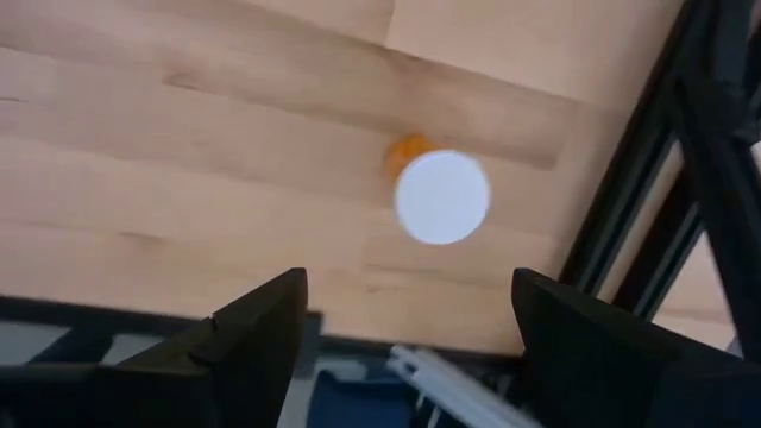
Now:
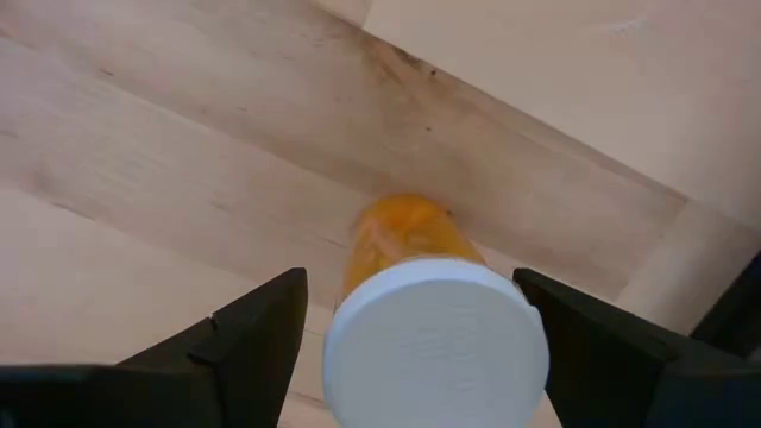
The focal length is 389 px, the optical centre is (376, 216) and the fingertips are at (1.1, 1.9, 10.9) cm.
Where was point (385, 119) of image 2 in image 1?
[403, 93]
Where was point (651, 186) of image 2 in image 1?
[557, 99]
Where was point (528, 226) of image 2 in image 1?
[492, 135]
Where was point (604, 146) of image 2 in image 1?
[526, 83]
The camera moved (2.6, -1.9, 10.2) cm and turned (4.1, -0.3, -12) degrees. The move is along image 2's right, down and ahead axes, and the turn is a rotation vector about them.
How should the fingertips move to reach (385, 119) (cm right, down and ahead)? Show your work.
Match in image 1: (403, 93)
Lens distortion: small
With the camera's turn undone = (403, 93) rotated by (-4.1, 0.3, 12) degrees = (426, 131)
Disparity in x = 426 - 385 = 41 px
Pixels from centre = 426 - 376 = 50 px
Depth = (focal length * move right - pixels from centre * move ahead) / disparity = (389 * 2.6 - 50 * 10.2) / 41 = (1011.4 - 510) / 41 = 501.4 / 41 = 12.2 cm
Right of the camera = (x - centre x) * depth / focal length = (385 - 376) * 12.2 / 389 = 0.3 cm
Down from the camera = (y - centre y) * depth / focal length = (119 - 216) * 12.2 / 389 = -3.0 cm
Offset = (right, down, depth) - fingertips = (0.3, -3.0, 12.2) - (1.1, 1.9, 10.9) = (-0.8, -4.9, 1.3) cm
Would the fingertips close on that exact spot? no
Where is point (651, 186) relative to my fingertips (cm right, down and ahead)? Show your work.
Match in image 1: (557, 99)
Lens distortion: small
With the camera's turn undone = (557, 99) rotated by (-4.1, 0.3, 12) degrees = (574, 168)
Disparity in x = 574 - 651 = -77 px
Pixels from centre = 574 - 376 = 198 px
Depth = (focal length * move right - pixels from centre * move ahead) / disparity = (389 * 2.6 - 198 * 10.2) / (-77) = (1011.4 - 2019.6) / (-77) = -1008.2 / (-77) = 13.1 cm
Right of the camera = (x - centre x) * depth / focal length = (651 - 376) * 13.1 / 389 = 9.3 cm
Down from the camera = (y - centre y) * depth / focal length = (186 - 216) * 13.1 / 389 = -1.0 cm
Offset = (right, down, depth) - fingertips = (9.3, -1.0, 13.1) - (1.1, 1.9, 10.9) = (8.2, -2.9, 2.2) cm
Would the fingertips close on that exact spot? no
